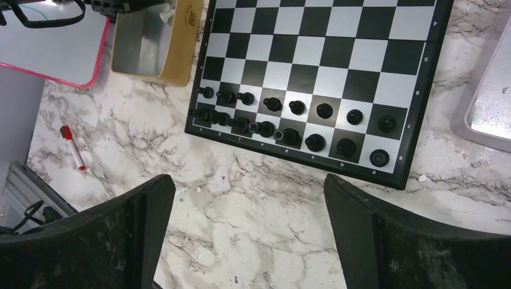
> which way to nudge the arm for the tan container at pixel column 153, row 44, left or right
left
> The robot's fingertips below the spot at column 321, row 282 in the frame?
no
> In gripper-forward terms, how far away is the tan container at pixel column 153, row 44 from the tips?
31.7 centimeters
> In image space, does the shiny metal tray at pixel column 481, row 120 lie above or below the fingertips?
above
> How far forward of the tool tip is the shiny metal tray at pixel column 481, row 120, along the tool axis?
8.7 centimeters
